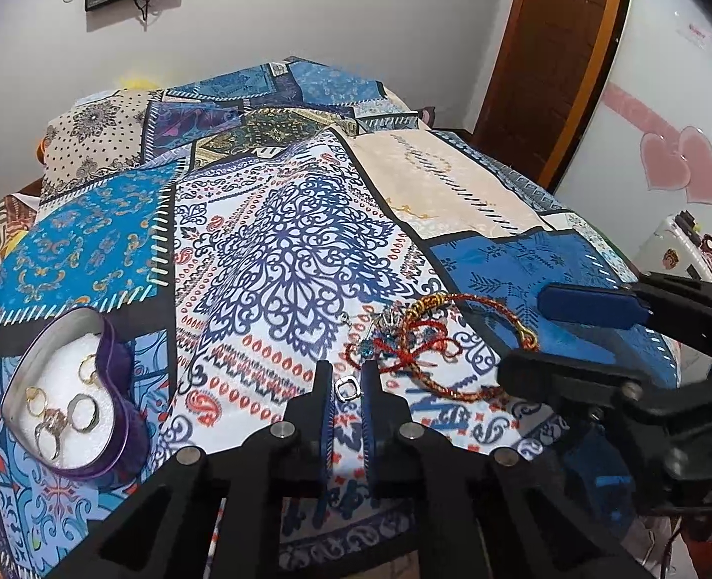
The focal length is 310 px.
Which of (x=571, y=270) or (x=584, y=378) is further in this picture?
(x=571, y=270)

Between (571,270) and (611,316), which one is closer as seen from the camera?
(611,316)

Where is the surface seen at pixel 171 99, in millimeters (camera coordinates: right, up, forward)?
(-379, 398, 462)

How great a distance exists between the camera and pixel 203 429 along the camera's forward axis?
0.102 m

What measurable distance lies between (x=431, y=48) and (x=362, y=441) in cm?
200.5

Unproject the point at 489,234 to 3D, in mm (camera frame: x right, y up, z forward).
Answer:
(102, 42, 217)

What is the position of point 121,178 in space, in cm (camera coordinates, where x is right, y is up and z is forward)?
(-29.6, 14.2, 28.6)

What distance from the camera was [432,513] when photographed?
0.050 metres

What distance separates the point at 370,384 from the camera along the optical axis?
4.11 inches

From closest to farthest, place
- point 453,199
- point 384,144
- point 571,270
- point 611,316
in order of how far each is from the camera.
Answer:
point 611,316, point 571,270, point 453,199, point 384,144

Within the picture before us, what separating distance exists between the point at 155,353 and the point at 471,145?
240.4 cm

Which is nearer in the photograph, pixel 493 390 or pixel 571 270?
pixel 493 390

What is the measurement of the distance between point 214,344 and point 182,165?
31.2 cm

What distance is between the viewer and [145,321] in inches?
6.54

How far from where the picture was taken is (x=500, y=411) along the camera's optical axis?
0.104 m

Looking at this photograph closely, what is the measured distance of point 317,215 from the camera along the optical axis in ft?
0.590

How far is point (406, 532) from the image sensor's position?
0.073 meters

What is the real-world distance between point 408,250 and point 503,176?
0.232 metres

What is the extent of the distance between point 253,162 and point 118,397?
238 millimetres

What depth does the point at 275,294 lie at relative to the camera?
14.3 centimetres

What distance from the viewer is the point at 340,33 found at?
3.686 feet

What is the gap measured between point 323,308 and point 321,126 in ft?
1.248

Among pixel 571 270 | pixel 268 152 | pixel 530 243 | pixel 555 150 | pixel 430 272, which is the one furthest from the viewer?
pixel 555 150
